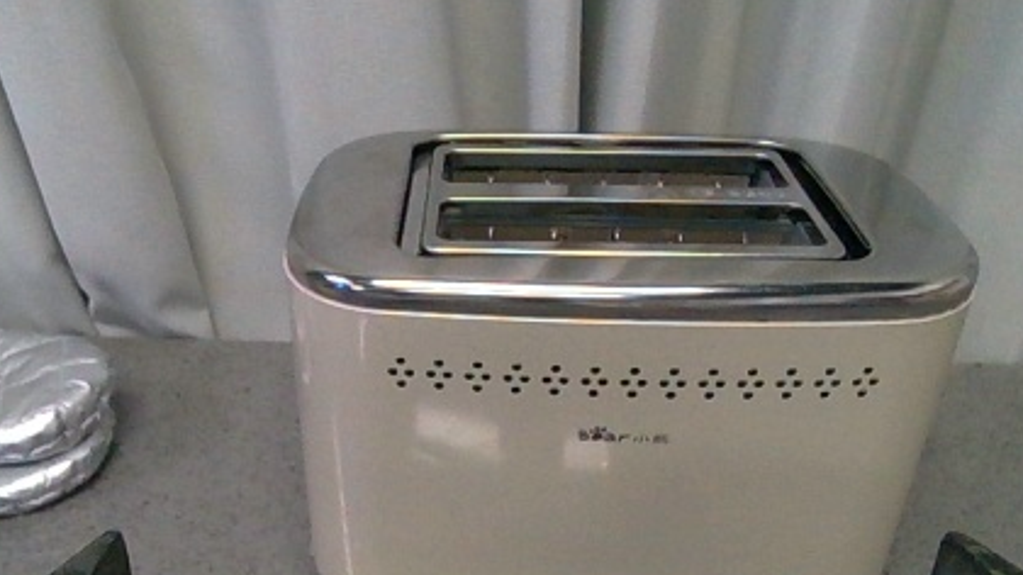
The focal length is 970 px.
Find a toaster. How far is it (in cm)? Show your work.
Position in the image: (622, 376)
Endpoints: (299, 384), (939, 392)
Span in the image = √((939 - 299)² + (392 - 384)²) = 640 px
Real span ≈ 23.2 cm
Distance = focal length · real span / span in the image = 970 · 23.2 / 640 = 35.2 cm
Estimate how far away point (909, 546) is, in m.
0.47
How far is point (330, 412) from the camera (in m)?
0.36
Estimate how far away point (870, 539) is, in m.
0.38
